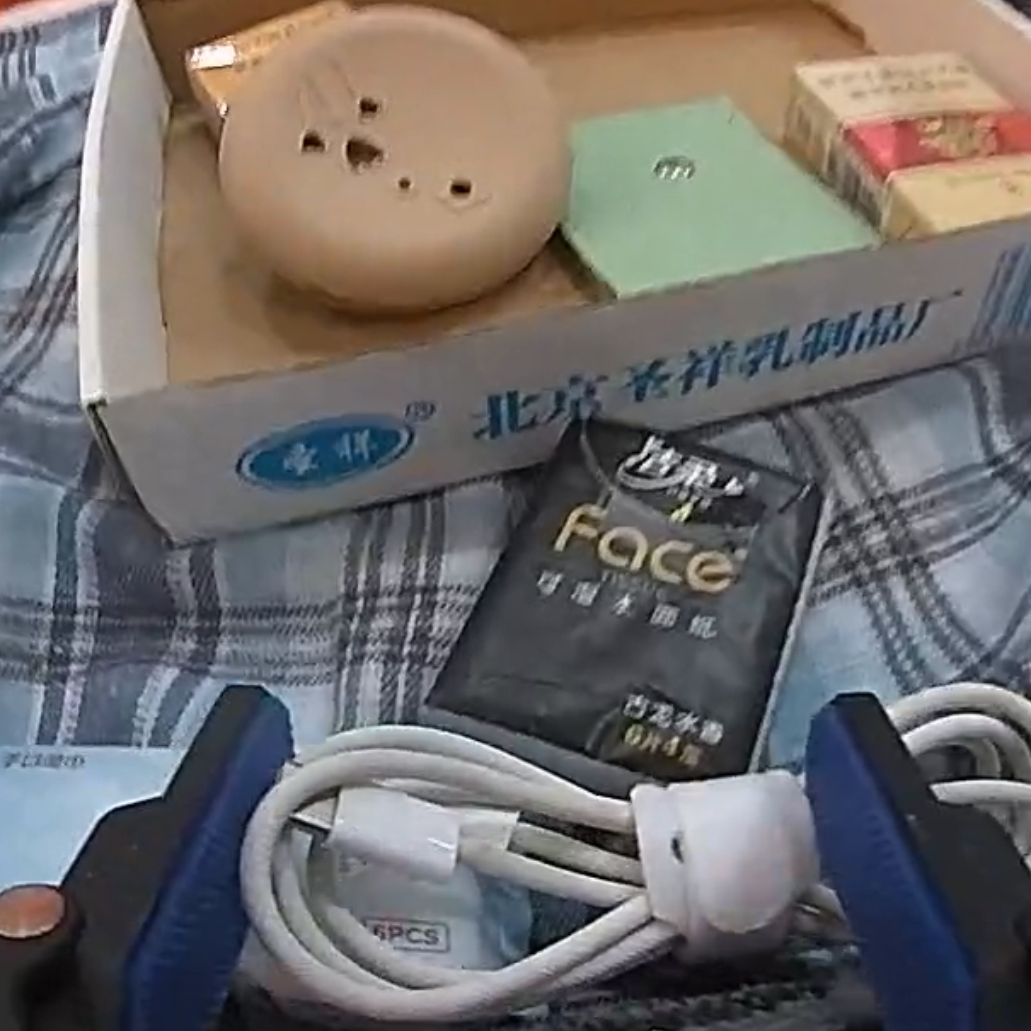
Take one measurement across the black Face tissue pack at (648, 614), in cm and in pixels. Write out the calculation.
Physical size ≈ 4.7 cm
Opposite edges: (497, 561), (782, 661)
Size in the image = √((782 − 497)² + (661 − 561)²) = 302 px
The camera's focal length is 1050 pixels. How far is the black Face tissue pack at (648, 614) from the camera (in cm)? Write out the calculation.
Depth = focal length × physical size ÷ size in the image = 1050 × 4.7 ÷ 302 = 16.3 cm
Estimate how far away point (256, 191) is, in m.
0.23
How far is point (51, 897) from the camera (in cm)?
7.6
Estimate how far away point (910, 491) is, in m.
0.20
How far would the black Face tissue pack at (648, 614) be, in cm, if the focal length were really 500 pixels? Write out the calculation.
Depth = focal length × physical size ÷ size in the image = 500 × 4.7 ÷ 302 = 7.8 cm
